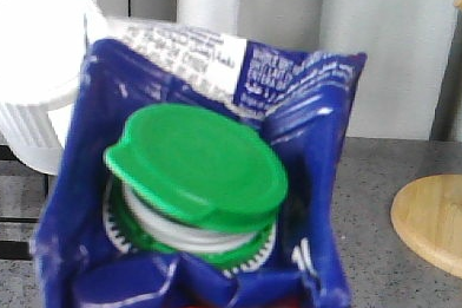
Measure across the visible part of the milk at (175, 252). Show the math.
True span ≈ 4.3 cm
Edge pixels: (34, 244), (340, 263)
Span in the image = sqrt((340 - 34)^2 + (263 - 244)^2) = 307 px
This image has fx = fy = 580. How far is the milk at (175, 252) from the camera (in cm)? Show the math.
Depth = focal length * true span / span in the image = 580 * 4.3 / 307 = 8.1 cm
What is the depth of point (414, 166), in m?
0.511
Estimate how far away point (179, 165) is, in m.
0.083
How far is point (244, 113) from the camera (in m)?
0.104
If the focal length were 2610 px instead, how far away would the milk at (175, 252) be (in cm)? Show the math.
Depth = focal length * true span / span in the image = 2610 * 4.3 / 307 = 36.6 cm
